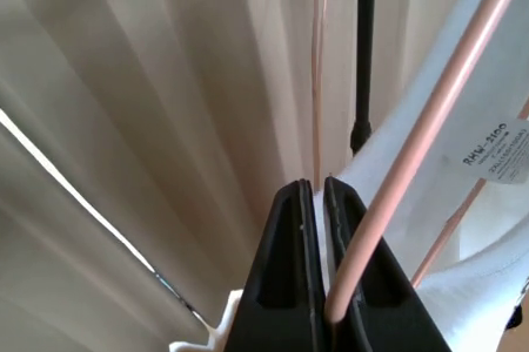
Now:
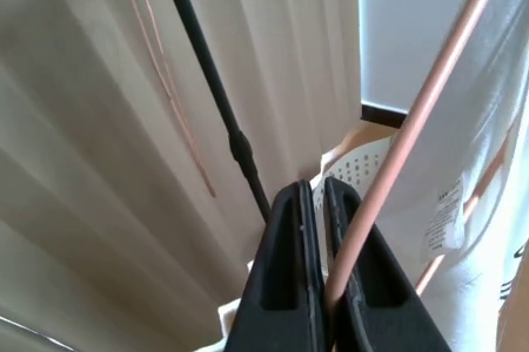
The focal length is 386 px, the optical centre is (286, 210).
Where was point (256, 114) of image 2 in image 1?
[381, 95]
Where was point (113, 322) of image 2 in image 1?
[181, 247]
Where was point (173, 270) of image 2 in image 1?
[247, 219]
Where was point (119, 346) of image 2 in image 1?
[179, 269]
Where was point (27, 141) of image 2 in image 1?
[164, 66]
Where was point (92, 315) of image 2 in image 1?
[166, 236]
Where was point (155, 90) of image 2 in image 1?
[294, 46]
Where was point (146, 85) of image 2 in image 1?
[287, 38]
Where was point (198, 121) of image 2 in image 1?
[322, 87]
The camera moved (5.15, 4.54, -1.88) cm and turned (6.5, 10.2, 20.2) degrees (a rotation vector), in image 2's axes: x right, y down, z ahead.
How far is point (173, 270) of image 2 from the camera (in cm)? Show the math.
Same point in image 1: (247, 219)
Lens distortion: small
Without the rotation = (247, 219) rotated by (-6.5, -10.2, -20.2) degrees = (190, 289)
Parallax in y = 289 - 270 = 19 px
Pixels from centre = 289 - 210 = 79 px
Depth = (focal length * move down - pixels from centre * move ahead) / parallax = (386 * 4.54 - 79 * (-1.88)) / 19 = (1752.44 - (-148.52)) / 19 = 1900.96 / 19 = 100.1 cm
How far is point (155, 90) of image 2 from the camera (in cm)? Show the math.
Same point in image 1: (294, 46)
Lens distortion: small
Without the rotation = (294, 46) rotated by (-6.5, -10.2, -20.2) degrees = (178, 111)
Parallax in x = 178 - 155 = 23 px
Pixels from centre = 178 - 286 = -108 px
Depth = (focal length * move right - pixels from centre * move ahead) / parallax = (386 * 5.15 - (-108) * (-1.88)) / 23 = (1987.9 - 203.04) / 23 = 1784.86 / 23 = 77.6 cm
